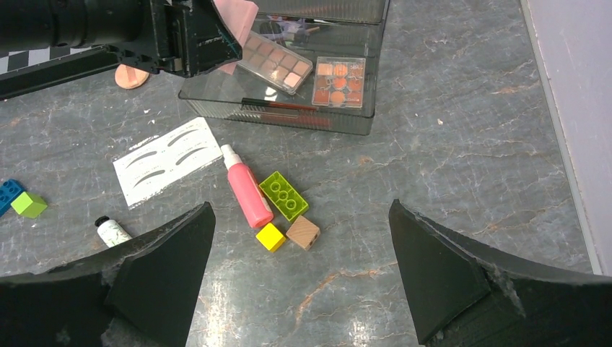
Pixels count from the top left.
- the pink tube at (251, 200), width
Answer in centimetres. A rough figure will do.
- Approximately 3 centimetres.
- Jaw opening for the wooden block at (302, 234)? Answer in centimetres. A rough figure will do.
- Approximately 3 centimetres.
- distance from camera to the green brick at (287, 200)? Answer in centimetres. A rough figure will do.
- Approximately 40 centimetres.
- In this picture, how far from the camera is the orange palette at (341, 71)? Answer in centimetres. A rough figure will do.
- Approximately 41 centimetres.
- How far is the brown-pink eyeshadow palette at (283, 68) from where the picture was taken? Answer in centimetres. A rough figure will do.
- Approximately 43 centimetres.
